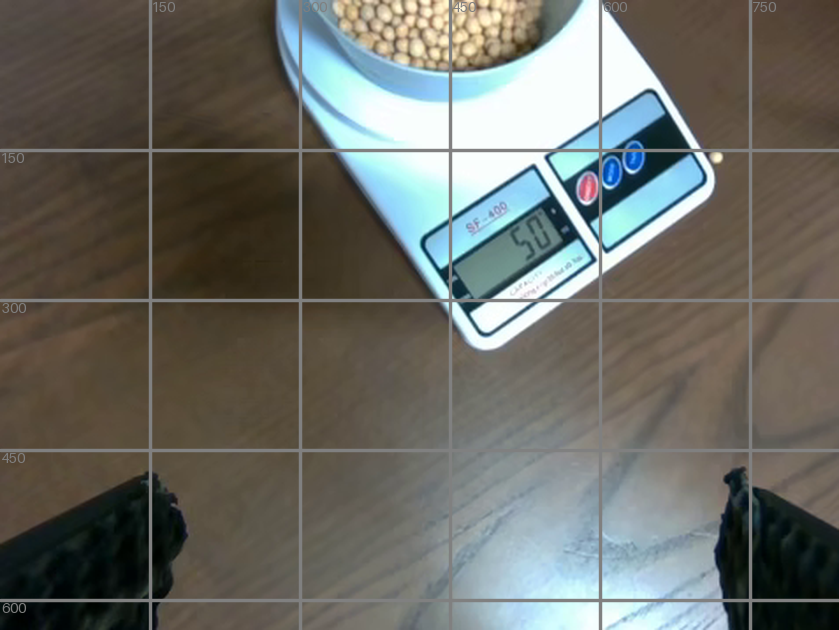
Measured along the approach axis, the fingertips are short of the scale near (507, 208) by 19.3 centimeters.
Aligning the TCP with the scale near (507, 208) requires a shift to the right.
